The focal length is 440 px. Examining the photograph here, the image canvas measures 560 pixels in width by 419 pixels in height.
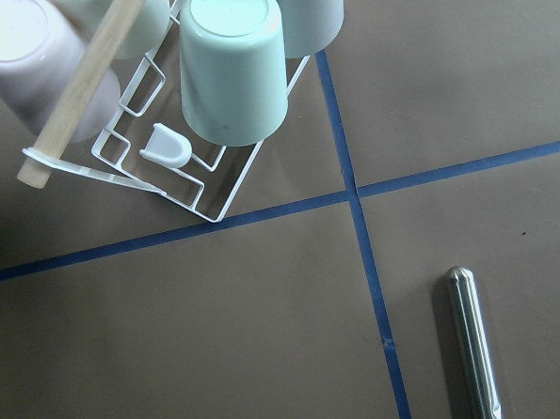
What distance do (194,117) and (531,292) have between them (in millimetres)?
314

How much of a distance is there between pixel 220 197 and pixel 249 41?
0.18 m

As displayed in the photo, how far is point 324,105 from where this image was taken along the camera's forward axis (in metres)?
0.39

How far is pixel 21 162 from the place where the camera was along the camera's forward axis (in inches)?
16.06

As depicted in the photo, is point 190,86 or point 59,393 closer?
point 190,86

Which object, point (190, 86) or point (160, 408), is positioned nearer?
point (190, 86)

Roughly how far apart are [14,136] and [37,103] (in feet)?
0.56

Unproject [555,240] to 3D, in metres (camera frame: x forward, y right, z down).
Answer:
(0.372, 0.238, 0.026)

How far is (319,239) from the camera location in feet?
1.27

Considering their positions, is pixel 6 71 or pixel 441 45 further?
pixel 441 45

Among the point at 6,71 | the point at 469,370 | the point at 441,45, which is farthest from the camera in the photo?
the point at 441,45

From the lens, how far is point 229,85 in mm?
256

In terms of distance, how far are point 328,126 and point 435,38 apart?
4.81 inches

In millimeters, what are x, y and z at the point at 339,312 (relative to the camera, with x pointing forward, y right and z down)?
(383, 52, 90)

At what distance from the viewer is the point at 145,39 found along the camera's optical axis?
0.32 meters

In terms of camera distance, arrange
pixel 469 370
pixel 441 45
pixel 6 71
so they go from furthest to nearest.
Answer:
pixel 441 45, pixel 469 370, pixel 6 71

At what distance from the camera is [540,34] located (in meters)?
0.38

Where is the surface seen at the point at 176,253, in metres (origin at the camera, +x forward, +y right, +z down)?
(0.395, -0.093, 0.039)

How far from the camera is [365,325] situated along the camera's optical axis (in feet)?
1.25

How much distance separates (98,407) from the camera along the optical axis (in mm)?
394

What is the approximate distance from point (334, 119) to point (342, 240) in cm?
10.8

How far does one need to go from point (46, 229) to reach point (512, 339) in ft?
1.39

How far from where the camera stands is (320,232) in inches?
15.23
